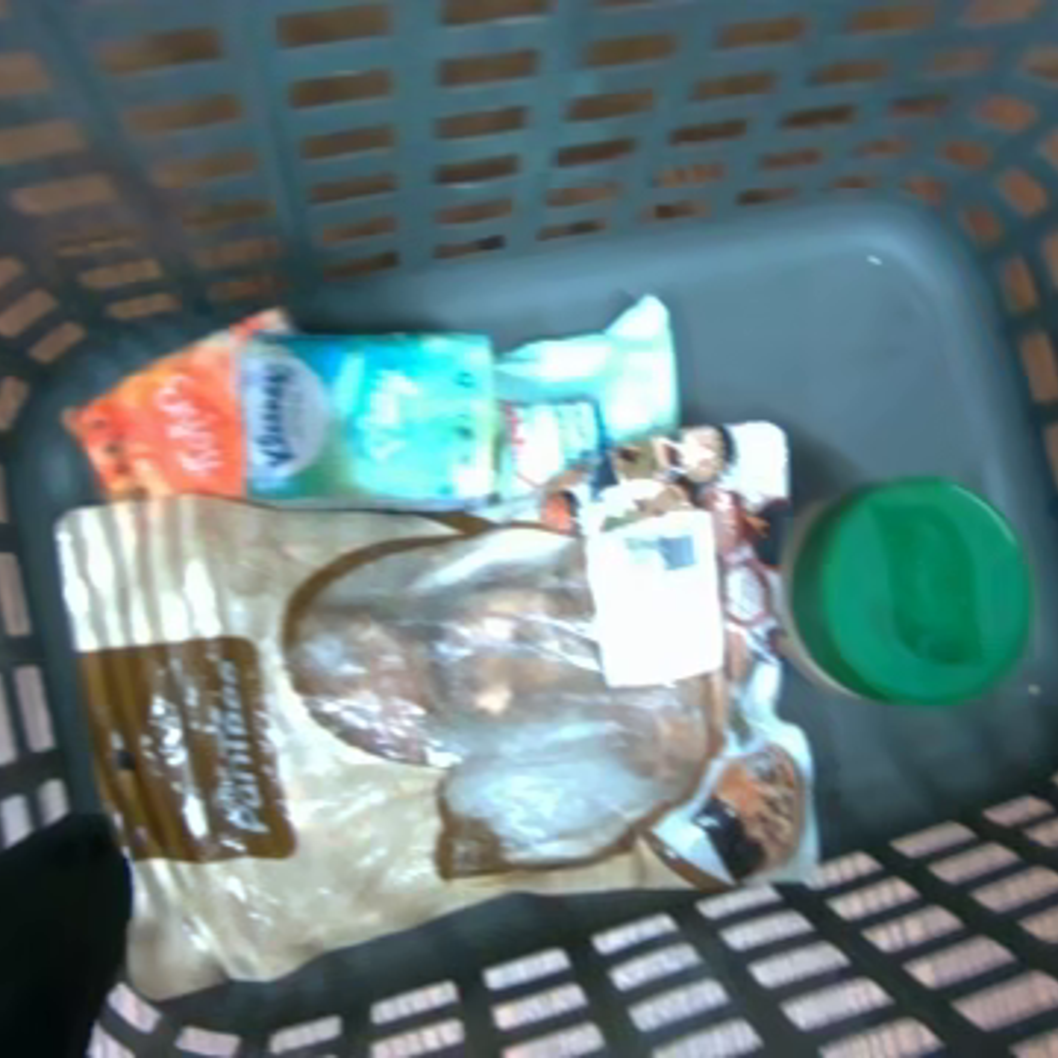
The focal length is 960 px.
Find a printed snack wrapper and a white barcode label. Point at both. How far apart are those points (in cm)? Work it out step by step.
Printed snack wrapper: pixel (377, 753), depth ≈ 29.0 cm
White barcode label: pixel (653, 556), depth ≈ 29.3 cm
Gap in the image plane ≈ 10.3 cm
Depth gap = 29.3 − 29.0 = 0.3 cm
Total distance = √(gap in the image plane² + depth gap²) = √(10.3² + 0.3²) = 10.3 cm
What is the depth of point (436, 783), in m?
0.30
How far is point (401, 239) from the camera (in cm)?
30.6
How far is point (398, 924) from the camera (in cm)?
30.9
